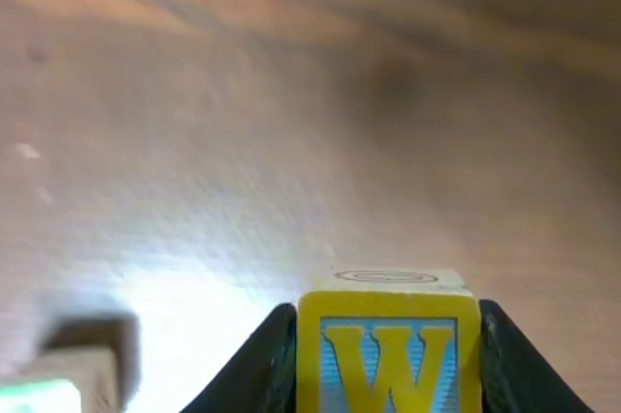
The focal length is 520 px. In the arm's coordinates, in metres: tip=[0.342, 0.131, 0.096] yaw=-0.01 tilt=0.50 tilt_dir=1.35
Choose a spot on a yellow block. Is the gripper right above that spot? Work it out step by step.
Yellow block: pixel (388, 390)
Where the gripper would land: (377, 347)
Offset right in the image ≈ 0.000 m
Offset up in the image ≈ -0.002 m
Image right, in the arm's axes = (cos(yaw), sin(yaw)) = (cos(-0.01), sin(-0.01)) = (1.000, -0.010)
Image up, in the arm's axes = (-sin(yaw), cos(yaw)) = (0.010, 1.000)
Move = offset right · image right + offset up · image up = 0.000 · (1.000, -0.010) + (-0.002) · (0.010, 1.000) = (0.000, -0.002) m
Goal = tip + move = (0.342, 0.131) + (0.000, -0.002) = (0.342, 0.129) m
Distance to move = √(0.000² + (-0.002)²) = 0.002 m
Lined up (within 0.02 m)? 0.002 < 0.02, so yes
